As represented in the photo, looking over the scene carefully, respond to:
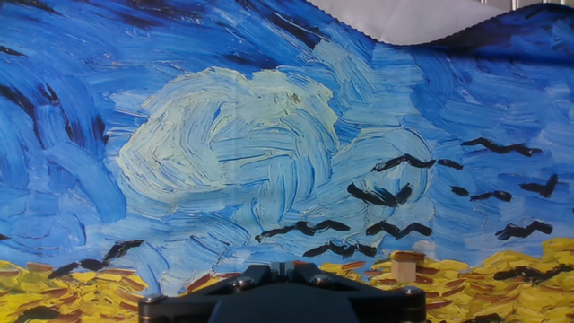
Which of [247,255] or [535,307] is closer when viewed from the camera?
[247,255]

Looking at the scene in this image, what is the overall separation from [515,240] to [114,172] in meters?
0.439

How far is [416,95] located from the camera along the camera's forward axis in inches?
17.70

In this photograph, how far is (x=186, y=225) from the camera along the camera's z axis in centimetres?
41.3

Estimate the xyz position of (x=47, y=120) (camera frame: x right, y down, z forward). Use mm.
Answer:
(-237, -36, 399)

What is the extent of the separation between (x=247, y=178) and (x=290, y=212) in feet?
0.188

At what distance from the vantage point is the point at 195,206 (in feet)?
1.360

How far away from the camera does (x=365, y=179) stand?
0.439 m

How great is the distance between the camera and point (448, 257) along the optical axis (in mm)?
448

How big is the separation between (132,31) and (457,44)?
348 mm

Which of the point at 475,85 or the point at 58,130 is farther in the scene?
the point at 475,85

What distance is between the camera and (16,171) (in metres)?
0.394

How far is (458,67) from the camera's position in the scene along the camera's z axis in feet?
1.498

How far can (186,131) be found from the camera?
1.367 ft

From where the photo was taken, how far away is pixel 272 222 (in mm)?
424

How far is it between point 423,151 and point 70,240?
37.6 centimetres

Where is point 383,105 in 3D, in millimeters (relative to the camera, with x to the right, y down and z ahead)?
(103, -57, 444)

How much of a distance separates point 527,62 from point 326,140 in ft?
0.827

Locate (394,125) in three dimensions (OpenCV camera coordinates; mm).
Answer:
(115, -36, 445)

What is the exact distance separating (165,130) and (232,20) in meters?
0.135

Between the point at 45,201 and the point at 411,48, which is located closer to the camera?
the point at 45,201
